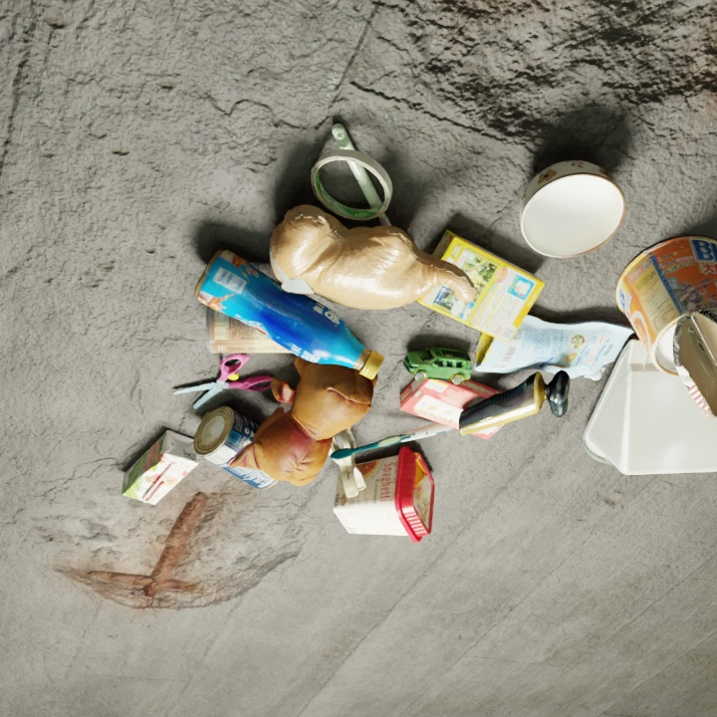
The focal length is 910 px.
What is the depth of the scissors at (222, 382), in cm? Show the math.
Edges: (173, 393), (272, 377)
Actual span parallel to the image plane ≈ 13.0 cm
Apparent span = sqrt((272 - 173)^2 + (393 - 377)^2) = 100 px
Distance from the camera = focal length * actual span / apparent span = 910 * 13.0 / 100 = 118.3 cm
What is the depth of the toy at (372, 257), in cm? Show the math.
Edges: (269, 240), (475, 294)
Actual span parallel to the image plane ≈ 23.1 cm
Apparent span = sqrt((475 - 269)^2 + (294 - 240)^2) = 213 px
Distance from the camera = focal length * actual span / apparent span = 910 * 23.1 / 213 = 98.7 cm
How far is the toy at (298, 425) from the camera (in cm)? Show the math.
Edges: (336, 365), (276, 481)
Actual span parallel to the image plane ≈ 16.6 cm
Apparent span = sqrt((336 - 276)^2 + (481 - 365)^2) = 131 px
Distance from the camera = focal length * actual span / apparent span = 910 * 16.6 / 131 = 115.3 cm
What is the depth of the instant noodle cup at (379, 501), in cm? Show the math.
Edges: (335, 493), (434, 492)
Actual span parallel to the image plane ≈ 14.4 cm
Apparent span = sqrt((434 - 335)^2 + (493 - 492)^2) = 99 px
Distance from the camera = focal length * actual span / apparent span = 910 * 14.4 / 99 = 132.4 cm
